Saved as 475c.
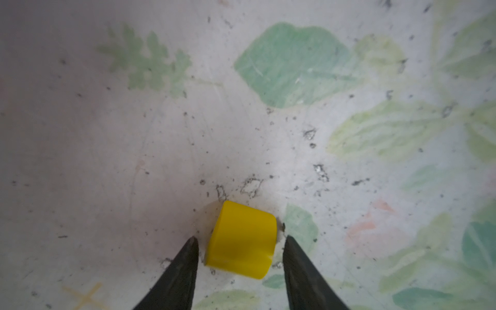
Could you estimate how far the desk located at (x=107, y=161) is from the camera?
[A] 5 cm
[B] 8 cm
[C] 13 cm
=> B
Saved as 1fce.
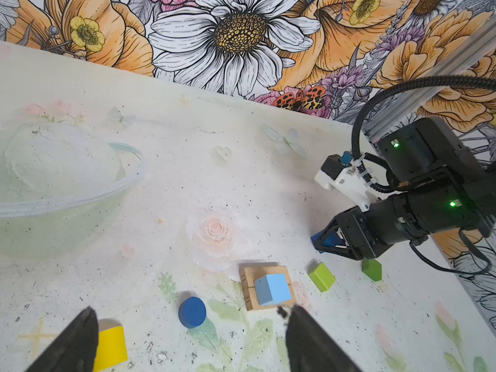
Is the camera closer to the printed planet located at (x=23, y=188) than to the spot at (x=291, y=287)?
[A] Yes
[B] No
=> A
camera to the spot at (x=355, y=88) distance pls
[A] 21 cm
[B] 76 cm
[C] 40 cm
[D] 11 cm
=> B
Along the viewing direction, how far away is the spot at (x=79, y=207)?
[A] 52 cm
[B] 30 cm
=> B
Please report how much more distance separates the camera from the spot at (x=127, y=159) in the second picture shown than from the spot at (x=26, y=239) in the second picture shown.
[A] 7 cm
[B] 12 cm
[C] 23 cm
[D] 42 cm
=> B
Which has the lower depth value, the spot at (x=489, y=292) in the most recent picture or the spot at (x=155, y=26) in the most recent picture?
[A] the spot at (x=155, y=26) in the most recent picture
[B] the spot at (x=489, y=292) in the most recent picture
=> A
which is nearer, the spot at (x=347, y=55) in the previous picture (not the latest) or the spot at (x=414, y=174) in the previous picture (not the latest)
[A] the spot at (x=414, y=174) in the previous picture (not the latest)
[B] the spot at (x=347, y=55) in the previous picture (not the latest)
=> B
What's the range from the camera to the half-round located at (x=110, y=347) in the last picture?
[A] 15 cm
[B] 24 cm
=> B
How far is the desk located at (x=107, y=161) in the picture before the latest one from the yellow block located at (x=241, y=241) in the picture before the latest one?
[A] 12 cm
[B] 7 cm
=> B
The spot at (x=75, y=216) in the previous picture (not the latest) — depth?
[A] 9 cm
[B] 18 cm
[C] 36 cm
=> A
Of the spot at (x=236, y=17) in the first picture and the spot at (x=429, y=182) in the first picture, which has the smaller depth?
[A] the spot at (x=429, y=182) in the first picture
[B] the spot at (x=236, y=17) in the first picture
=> B
